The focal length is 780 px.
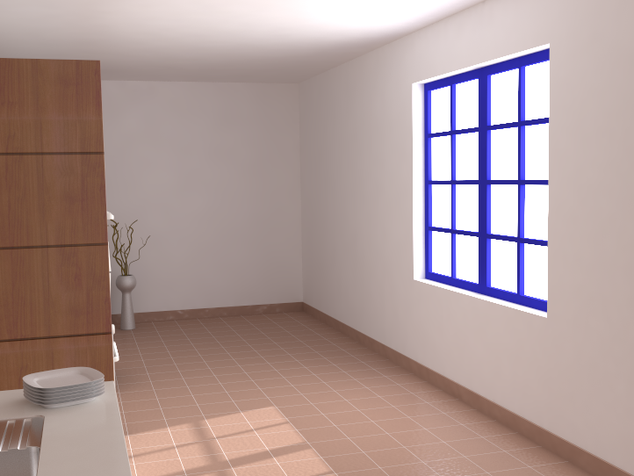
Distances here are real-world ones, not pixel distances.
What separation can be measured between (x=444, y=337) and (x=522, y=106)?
169cm

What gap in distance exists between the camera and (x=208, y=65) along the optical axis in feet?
23.0

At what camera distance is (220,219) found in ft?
27.4

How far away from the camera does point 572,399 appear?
3.95 m

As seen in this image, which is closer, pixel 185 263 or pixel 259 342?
pixel 259 342

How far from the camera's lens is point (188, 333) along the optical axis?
7.51 metres

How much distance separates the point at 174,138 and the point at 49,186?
4.87m

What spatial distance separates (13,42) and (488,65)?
3402 millimetres

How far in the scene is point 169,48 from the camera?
20.0 ft

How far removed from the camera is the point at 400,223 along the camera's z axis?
5.97 m

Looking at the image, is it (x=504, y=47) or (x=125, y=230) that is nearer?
(x=504, y=47)

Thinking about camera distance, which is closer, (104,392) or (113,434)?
(113,434)

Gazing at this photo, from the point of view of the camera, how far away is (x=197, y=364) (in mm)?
6215

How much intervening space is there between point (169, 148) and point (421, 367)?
387 cm

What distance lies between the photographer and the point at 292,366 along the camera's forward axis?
6.10 meters

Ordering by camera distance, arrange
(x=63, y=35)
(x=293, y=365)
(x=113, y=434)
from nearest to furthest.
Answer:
(x=113, y=434) < (x=63, y=35) < (x=293, y=365)

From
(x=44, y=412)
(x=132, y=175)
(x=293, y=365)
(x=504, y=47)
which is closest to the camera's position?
(x=44, y=412)

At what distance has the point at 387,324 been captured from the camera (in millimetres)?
6306

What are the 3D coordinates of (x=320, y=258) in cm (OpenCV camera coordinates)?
(3, 21, 800)

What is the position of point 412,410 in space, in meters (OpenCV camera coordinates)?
(0.60, 1.09, 4.90)

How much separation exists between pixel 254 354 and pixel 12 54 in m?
3.11

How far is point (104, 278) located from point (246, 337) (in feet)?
12.7

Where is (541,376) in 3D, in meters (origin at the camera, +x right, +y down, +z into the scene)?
(1.22, 0.75, 4.22)
